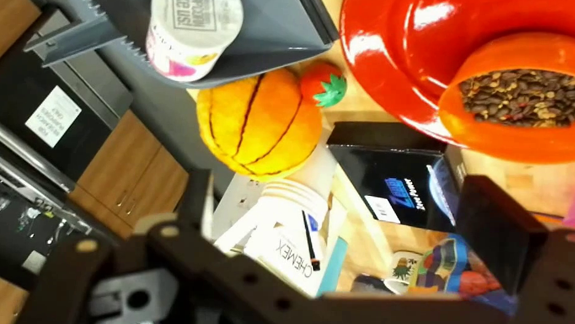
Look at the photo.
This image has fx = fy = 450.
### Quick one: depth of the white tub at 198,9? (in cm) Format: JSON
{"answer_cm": 37}

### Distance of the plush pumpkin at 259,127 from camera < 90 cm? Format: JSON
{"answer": true}

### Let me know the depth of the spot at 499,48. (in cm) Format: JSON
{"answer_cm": 34}

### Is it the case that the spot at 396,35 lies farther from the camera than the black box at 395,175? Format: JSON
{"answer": false}

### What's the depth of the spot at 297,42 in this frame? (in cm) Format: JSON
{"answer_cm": 43}

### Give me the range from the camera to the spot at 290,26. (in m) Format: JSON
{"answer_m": 0.42}

